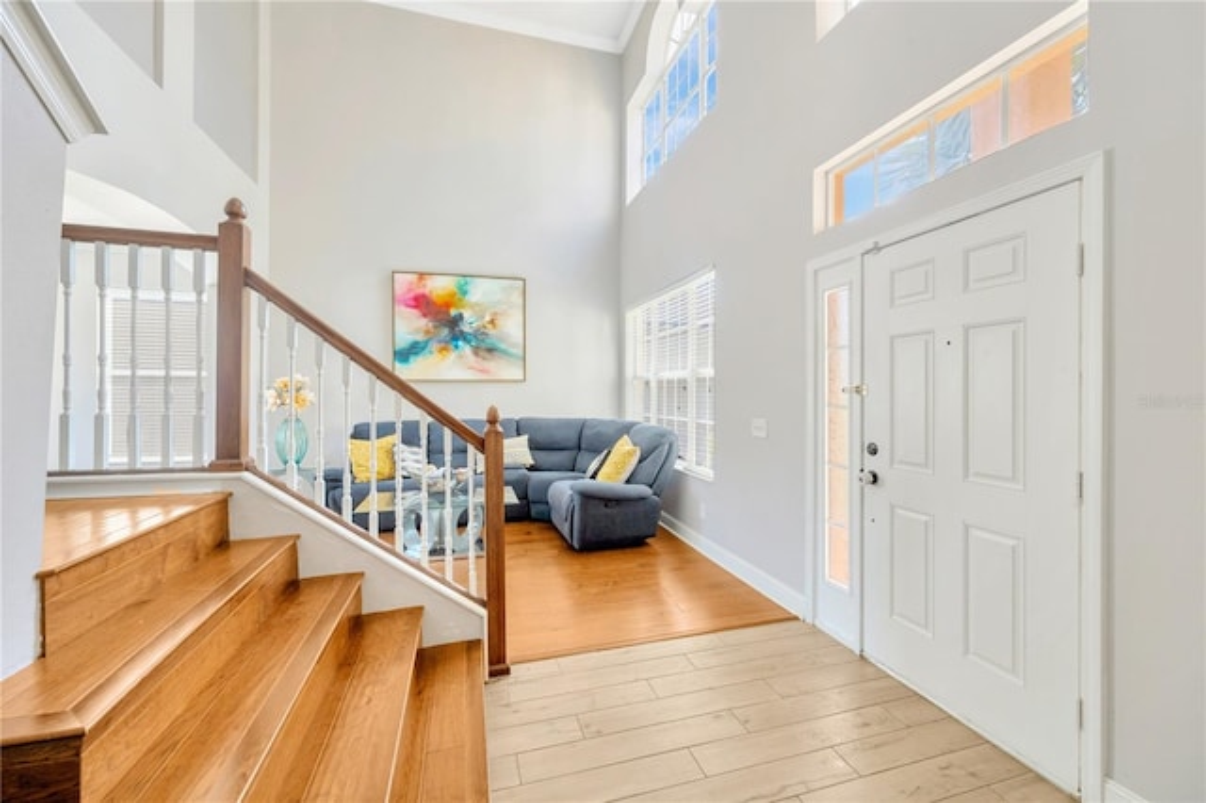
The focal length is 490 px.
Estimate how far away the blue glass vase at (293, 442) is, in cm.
326.5
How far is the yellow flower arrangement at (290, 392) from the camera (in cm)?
328.3
